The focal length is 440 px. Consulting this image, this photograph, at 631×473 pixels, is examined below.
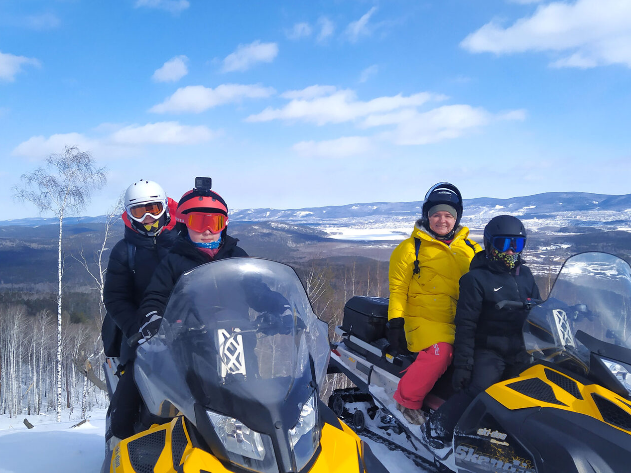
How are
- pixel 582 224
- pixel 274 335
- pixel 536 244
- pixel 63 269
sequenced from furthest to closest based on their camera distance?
pixel 582 224 → pixel 63 269 → pixel 536 244 → pixel 274 335

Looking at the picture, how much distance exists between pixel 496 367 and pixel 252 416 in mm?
2222

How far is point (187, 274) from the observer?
196 cm

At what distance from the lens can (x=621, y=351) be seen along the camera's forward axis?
2517 millimetres

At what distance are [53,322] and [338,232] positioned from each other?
36.7 metres

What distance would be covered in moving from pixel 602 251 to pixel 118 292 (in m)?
3.49

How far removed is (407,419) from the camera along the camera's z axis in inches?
140

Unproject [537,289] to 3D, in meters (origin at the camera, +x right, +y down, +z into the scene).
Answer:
(1.75, 0.42, 3.47)

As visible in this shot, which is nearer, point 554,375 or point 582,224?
point 554,375

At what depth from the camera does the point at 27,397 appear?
35.3 metres

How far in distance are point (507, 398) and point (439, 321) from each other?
0.95m

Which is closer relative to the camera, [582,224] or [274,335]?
[274,335]

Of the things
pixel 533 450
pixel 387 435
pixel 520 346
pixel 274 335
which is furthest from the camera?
pixel 387 435

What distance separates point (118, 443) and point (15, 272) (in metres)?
78.0

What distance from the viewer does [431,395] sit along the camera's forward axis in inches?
139

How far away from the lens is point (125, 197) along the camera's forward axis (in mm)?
3794

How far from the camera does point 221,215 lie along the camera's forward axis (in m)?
2.89

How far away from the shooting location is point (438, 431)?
3.14 meters

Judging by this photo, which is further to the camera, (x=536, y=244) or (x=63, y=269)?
(x=63, y=269)

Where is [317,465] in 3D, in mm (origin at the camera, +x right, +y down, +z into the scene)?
(9, 854, 1585)

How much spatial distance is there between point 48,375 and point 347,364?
42139 millimetres

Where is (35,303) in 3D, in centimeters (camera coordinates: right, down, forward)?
(-2696, 651, 4140)

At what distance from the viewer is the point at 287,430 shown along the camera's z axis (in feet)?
5.10
